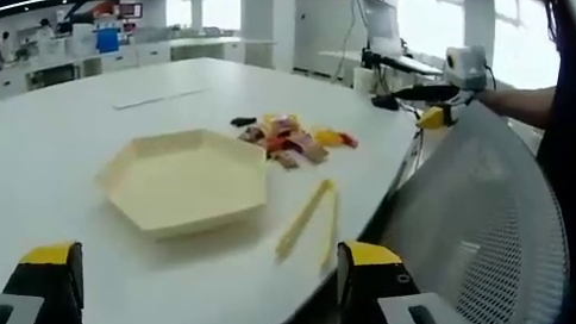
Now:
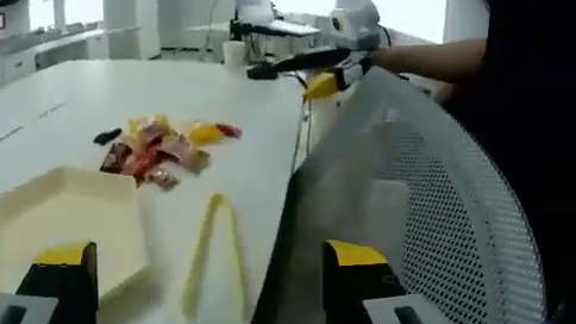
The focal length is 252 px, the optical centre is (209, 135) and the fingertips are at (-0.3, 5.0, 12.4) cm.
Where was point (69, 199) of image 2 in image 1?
[204, 154]
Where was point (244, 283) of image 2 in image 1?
[331, 248]
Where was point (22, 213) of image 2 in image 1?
[154, 157]
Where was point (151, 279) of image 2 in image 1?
[259, 224]
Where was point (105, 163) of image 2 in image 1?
[240, 138]
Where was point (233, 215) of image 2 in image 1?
[337, 199]
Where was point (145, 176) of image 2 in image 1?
[272, 155]
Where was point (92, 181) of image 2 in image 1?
[228, 145]
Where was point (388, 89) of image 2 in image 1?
[480, 120]
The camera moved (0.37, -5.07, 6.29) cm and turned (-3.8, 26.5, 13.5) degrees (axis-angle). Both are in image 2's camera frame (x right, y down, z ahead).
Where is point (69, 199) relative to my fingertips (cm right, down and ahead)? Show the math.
In image 1: (204, 154)
Lens distortion: too large to triangulate
Estimated depth ≈ 27.1 cm
Right of the camera ≈ -17.4 cm
Down from the camera ≈ 7.9 cm
Offset = (right, down, depth) − fingertips = (-17.4, 7.9, 27.1) − (-0.3, 5.0, 12.4) = (-17.1, 2.9, 14.7) cm
Between the fingers? no
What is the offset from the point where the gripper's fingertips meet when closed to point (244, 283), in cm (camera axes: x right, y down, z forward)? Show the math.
In image 1: (331, 248)
Lens distortion: too large to triangulate
Estimated depth ≈ 19.0 cm
Right of the camera ≈ 3.0 cm
Down from the camera ≈ 12.8 cm
Offset = (right, down, depth) − fingertips = (3.0, 12.8, 19.0) − (-0.3, 5.0, 12.4) = (3.3, 7.8, 6.6) cm
Between the fingers? no
